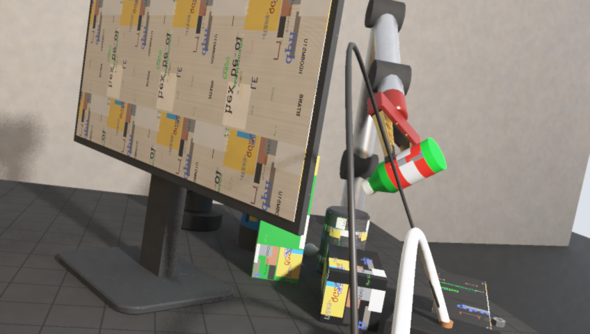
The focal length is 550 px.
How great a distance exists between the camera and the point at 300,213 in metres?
0.541

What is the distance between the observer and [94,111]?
0.890m

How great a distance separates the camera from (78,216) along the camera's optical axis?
1.020 meters

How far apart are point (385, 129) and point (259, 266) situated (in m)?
0.327

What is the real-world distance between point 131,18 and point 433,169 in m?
0.525

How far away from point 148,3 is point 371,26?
592 mm

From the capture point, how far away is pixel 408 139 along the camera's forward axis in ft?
3.392

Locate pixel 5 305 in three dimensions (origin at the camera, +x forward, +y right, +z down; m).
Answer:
(0.611, -0.320, 0.153)

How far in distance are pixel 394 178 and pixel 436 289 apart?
1.332 feet

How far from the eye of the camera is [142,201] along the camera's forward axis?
122.7 centimetres

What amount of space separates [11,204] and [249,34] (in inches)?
26.05

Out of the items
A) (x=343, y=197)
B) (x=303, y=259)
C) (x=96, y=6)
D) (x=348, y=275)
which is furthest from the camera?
(x=343, y=197)

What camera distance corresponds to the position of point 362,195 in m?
1.247

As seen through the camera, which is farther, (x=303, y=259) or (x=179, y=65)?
(x=303, y=259)

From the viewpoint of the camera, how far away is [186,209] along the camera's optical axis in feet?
3.484

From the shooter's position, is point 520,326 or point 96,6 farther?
point 96,6

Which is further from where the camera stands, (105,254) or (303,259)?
(303,259)

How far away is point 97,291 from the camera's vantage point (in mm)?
676

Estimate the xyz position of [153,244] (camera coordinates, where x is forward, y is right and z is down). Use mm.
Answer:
(760, -195, 107)

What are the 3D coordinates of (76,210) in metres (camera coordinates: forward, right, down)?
(1.057, -0.418, 0.083)

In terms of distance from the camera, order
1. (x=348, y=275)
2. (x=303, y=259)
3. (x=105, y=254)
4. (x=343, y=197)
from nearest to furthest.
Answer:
(x=348, y=275) < (x=105, y=254) < (x=303, y=259) < (x=343, y=197)

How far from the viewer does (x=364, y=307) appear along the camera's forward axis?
0.707 meters

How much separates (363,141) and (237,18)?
2.130 ft
